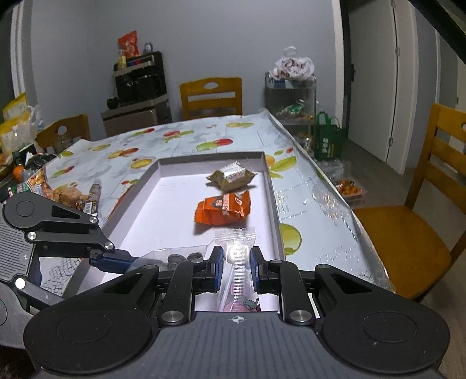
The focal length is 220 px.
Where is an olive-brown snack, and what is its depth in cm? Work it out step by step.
Location: (231, 176)
Opposite edges: (226, 166), (237, 189)
Apparent span = √((237 - 226)² + (189 - 166)²) = 25 px
Real span ≈ 3.9 cm
Distance = focal length × real span / apparent span = 220 × 3.9 / 25 = 34.3 cm
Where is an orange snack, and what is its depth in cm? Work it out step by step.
Location: (224, 208)
Opposite edges: (194, 216), (250, 204)
Apparent span = √((250 - 194)² + (216 - 204)²) = 57 px
Real span ≈ 6.8 cm
Distance = focal length × real span / apparent span = 220 × 6.8 / 57 = 26.2 cm
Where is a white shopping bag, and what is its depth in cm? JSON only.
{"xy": [291, 68], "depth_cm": 117.2}
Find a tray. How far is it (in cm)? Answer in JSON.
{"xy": [137, 192], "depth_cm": 30.3}
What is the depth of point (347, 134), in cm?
269.3
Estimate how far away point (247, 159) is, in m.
0.373
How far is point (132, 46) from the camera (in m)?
1.200
